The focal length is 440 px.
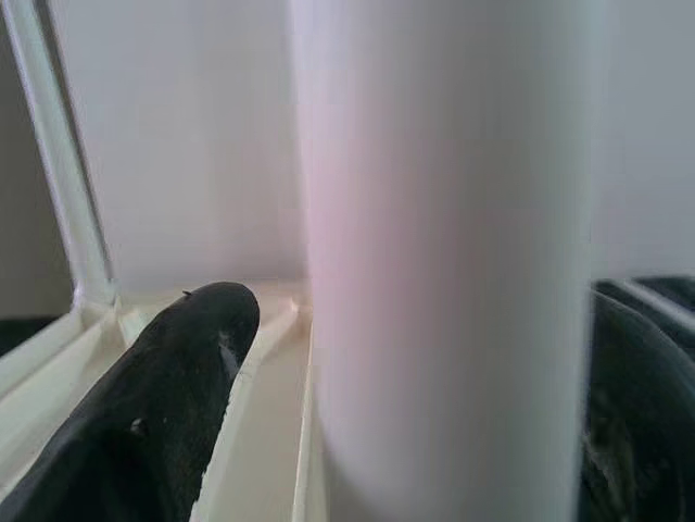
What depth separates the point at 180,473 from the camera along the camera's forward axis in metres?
0.064

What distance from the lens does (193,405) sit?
0.067m

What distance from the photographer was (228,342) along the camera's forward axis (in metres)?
0.080

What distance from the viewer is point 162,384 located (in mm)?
63

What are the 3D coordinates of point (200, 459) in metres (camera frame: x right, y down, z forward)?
(-0.023, 0.032, 0.069)

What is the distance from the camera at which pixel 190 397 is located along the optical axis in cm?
6.7

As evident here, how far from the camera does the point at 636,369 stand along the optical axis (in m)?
0.065

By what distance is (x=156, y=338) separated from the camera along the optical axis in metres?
0.071

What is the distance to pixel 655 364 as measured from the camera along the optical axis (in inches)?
2.50

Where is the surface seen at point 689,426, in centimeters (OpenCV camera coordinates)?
(4.4, 2.2, 5.7)

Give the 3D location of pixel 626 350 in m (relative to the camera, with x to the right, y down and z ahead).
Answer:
(0.043, 0.015, 0.067)

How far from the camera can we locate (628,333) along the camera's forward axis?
6.9 centimetres
